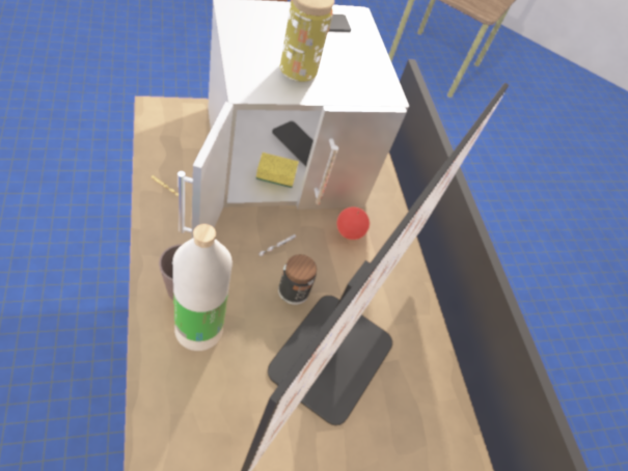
**Question:** What's nearer the camera in this picture, the tile at <339, 24> or the bottle at <200, 289>?
**Answer:** The nearer one is the bottle.

**Question:** Between the sponge at <276, 169> and point <12, 169>, how far is it?
**Answer:** About 1360mm apart.

**Question:** Looking at this photo, what's the depth of the sponge at <276, 169>?
**Answer:** The camera is 1195mm from the sponge at <276, 169>.

**Question:** Find the real distance, not the image one, between the bottle at <200, 289> and the tile at <339, 24>.
**Answer:** Close to 657mm.

**Question:** how far is it the jar at <297, 279> to point <21, 270>
**Answer:** Somewhere around 1262mm.

**Question:** Find the depth of the jar at <297, 279>.
**Answer:** Roughly 990mm from the viewpoint.

